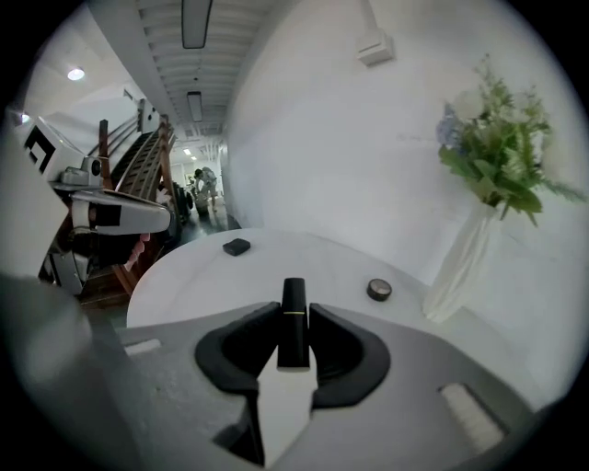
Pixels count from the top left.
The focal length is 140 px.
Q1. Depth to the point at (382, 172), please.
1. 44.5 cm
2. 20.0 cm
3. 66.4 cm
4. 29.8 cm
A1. 4. 29.8 cm

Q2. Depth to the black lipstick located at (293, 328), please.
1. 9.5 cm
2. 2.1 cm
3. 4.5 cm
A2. 1. 9.5 cm

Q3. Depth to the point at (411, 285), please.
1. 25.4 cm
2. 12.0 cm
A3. 1. 25.4 cm

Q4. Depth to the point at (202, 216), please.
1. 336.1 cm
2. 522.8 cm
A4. 1. 336.1 cm

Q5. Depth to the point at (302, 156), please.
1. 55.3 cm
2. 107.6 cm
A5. 1. 55.3 cm

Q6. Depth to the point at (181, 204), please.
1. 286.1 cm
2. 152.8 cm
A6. 1. 286.1 cm

